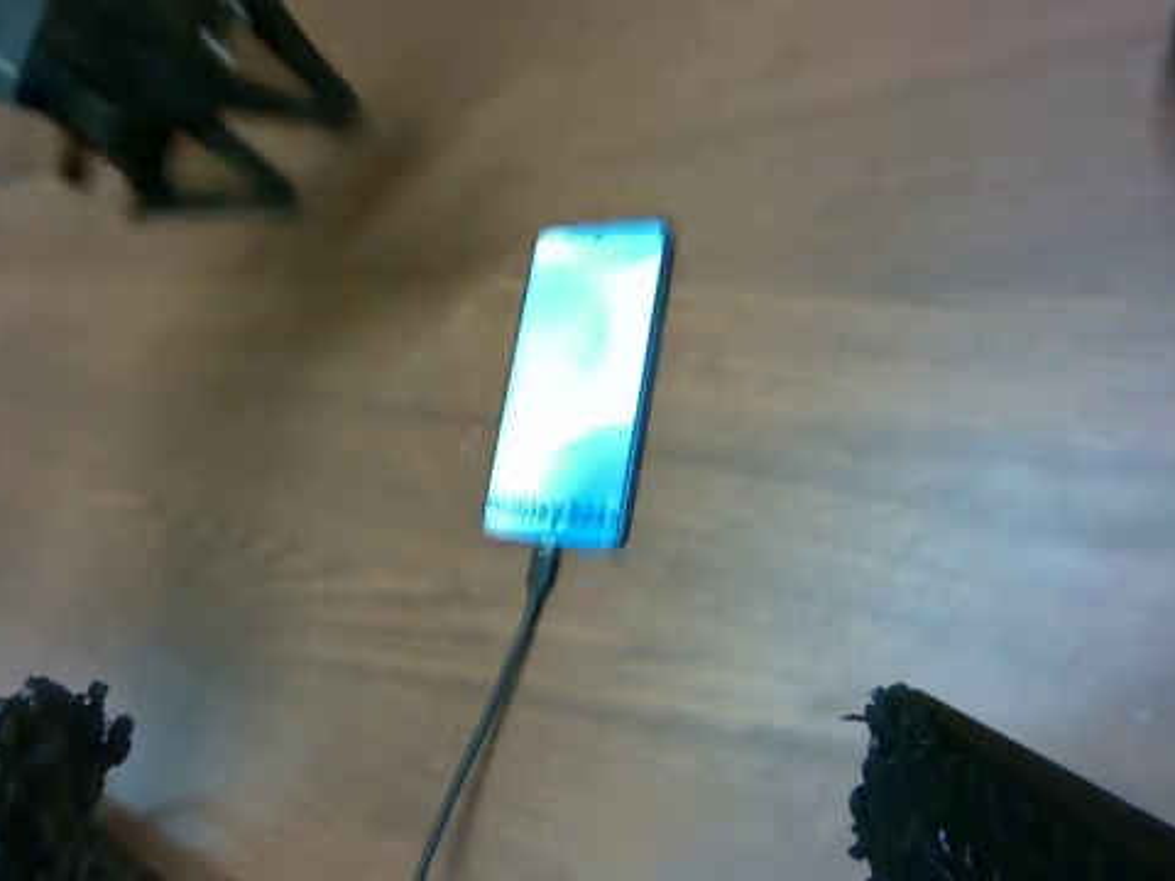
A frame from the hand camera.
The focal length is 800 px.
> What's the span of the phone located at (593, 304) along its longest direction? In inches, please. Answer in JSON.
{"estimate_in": 6.4}
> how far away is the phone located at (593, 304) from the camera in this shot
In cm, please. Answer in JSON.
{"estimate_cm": 39.3}
